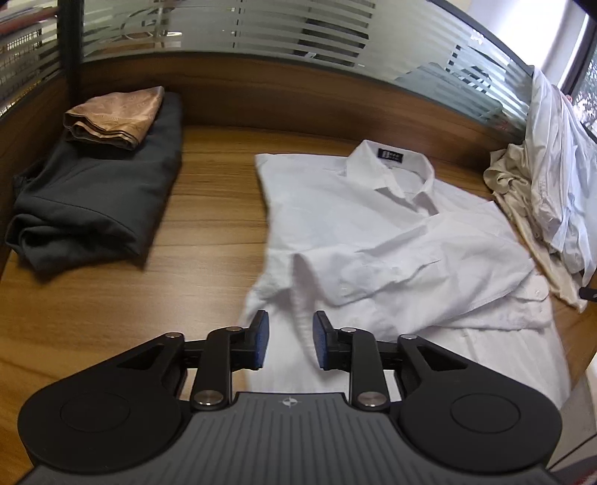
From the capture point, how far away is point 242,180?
0.368 m

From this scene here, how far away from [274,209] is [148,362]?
0.778ft

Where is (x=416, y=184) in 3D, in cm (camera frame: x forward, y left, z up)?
(46.2, -22.5, 12.0)

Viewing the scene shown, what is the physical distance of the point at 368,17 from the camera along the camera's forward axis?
0.331 metres

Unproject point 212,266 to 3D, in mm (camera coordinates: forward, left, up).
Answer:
(276, 82, -17)

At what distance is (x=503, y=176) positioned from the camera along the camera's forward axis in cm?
54.0

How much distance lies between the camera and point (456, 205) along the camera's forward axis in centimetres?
46.4

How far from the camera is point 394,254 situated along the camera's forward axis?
0.338 m

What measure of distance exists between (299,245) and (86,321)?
225 mm

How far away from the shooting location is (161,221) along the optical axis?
294 mm

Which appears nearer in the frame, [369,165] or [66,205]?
[66,205]

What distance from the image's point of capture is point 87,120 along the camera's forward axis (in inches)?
9.71

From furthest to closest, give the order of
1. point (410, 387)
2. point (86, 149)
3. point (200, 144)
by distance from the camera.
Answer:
point (200, 144)
point (86, 149)
point (410, 387)

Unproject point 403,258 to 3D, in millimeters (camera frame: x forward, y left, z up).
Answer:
(335, -141, -10)

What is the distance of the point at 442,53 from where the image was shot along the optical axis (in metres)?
0.386

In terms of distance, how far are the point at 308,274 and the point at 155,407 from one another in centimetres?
20.7

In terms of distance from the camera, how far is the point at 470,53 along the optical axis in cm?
37.8

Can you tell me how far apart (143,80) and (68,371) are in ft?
1.396

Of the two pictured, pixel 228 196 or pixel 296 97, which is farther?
pixel 296 97

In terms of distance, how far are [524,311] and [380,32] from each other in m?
0.542

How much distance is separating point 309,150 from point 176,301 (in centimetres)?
33.5

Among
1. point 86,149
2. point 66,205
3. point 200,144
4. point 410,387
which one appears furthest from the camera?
point 200,144

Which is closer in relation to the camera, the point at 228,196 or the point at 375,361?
the point at 375,361
